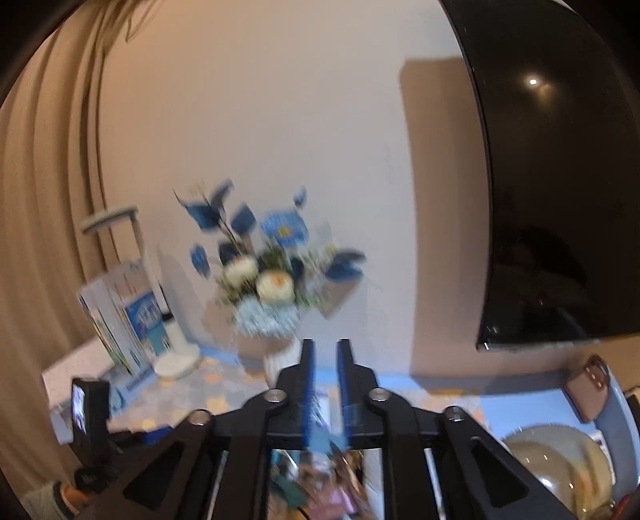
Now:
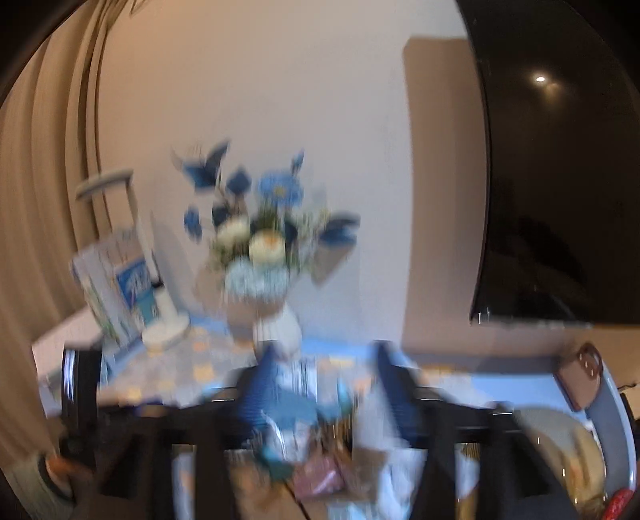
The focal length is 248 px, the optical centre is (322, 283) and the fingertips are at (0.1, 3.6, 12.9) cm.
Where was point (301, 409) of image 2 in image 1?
[316, 438]
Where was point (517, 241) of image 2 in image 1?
[522, 250]
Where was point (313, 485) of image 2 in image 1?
[329, 512]
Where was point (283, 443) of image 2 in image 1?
[299, 472]
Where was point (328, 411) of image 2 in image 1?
[341, 441]
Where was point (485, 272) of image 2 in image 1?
[490, 291]
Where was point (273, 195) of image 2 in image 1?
[278, 234]
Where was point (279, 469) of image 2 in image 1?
[295, 497]
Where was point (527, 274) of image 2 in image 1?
[532, 287]
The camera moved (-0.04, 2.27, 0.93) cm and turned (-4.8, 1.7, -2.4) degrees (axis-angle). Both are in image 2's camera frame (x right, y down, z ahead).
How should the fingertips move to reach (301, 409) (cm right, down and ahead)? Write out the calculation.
In image 1: (316, 438)
Lens distortion: too large to triangulate
Depth ≈ 31.1 cm
Right of the camera ≈ -3.0 cm
Down from the camera ≈ 17.5 cm
Offset = (right, down, depth) - fingertips = (-3.0, 17.5, 31.1) - (0.1, 3.6, 12.9) = (-3.1, 13.9, 18.2) cm
Between the fingers? no
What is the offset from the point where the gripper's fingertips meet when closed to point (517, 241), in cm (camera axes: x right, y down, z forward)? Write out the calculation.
In image 1: (522, 250)
Lens distortion: too large to triangulate
Depth ≈ 21.5 cm
Right of the camera ≈ 22.4 cm
Down from the camera ≈ -4.9 cm
Offset = (right, down, depth) - fingertips = (22.4, -4.9, 21.5) - (0.1, 3.6, 12.9) = (22.3, -8.5, 8.6) cm
Between the fingers? no
